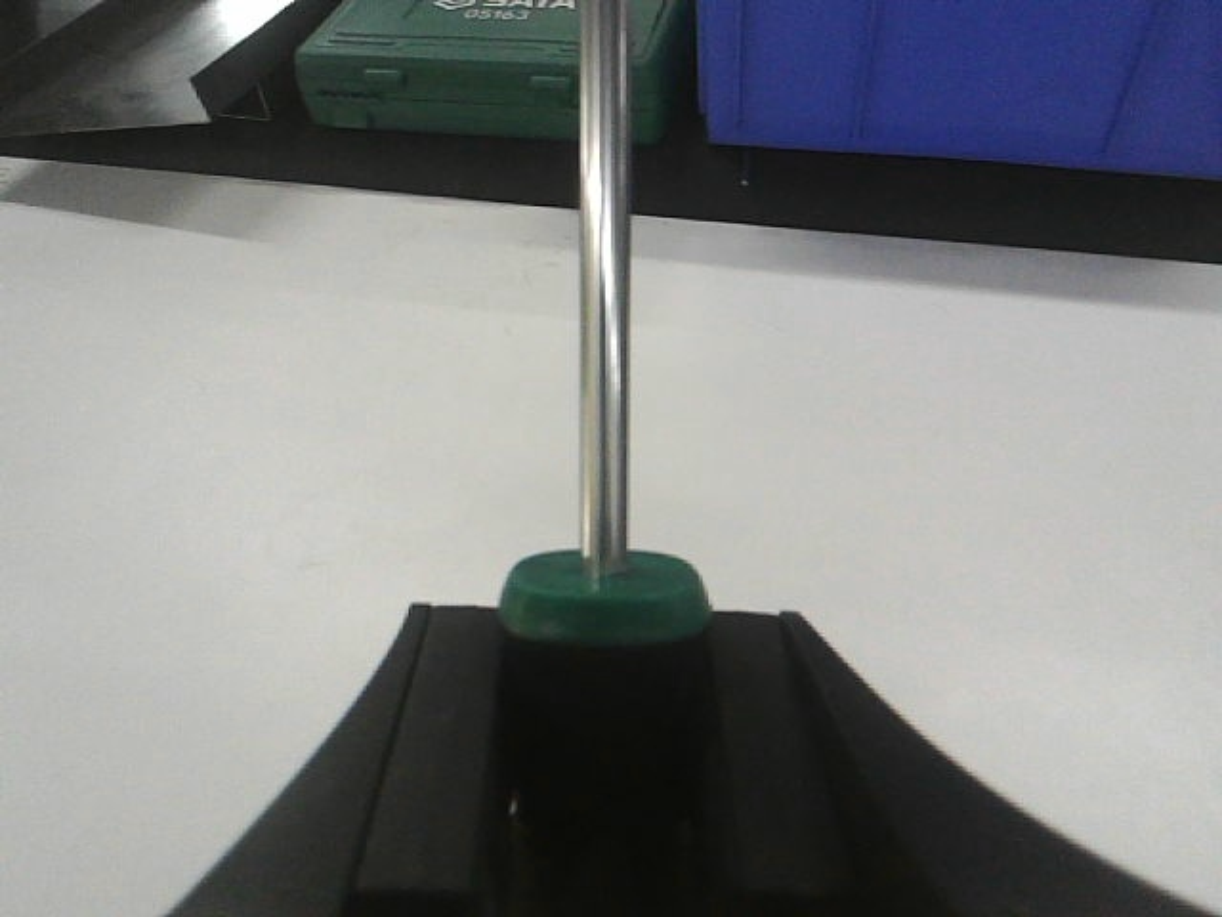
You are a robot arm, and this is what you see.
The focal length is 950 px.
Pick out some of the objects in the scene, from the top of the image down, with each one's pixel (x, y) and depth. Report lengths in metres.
- green plastic tool case: [484, 67], 0.823 m
- blue plastic bin: [1106, 85], 0.698 m

